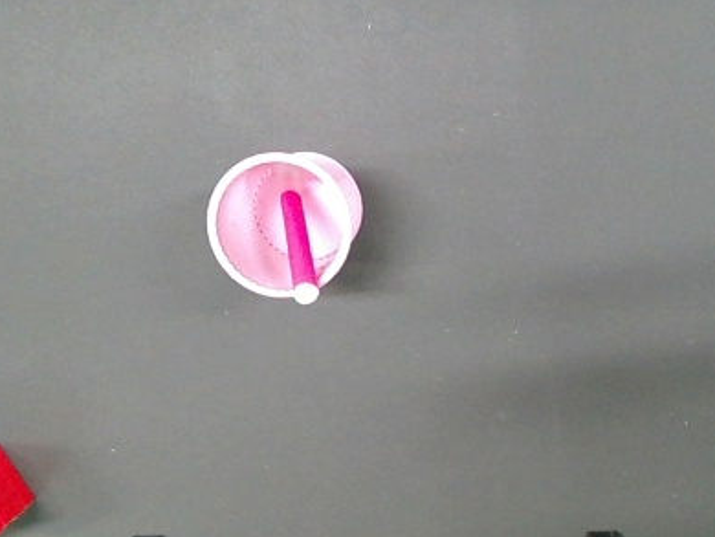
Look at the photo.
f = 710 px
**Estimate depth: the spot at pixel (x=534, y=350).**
That's 54.4 cm.

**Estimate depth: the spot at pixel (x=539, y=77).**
That's 50.4 cm.

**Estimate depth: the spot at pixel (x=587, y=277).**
That's 52.8 cm.

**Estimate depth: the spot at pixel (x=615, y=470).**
That's 55.6 cm.

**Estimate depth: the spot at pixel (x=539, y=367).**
That's 54.6 cm.

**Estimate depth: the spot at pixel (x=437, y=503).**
That's 57.9 cm.

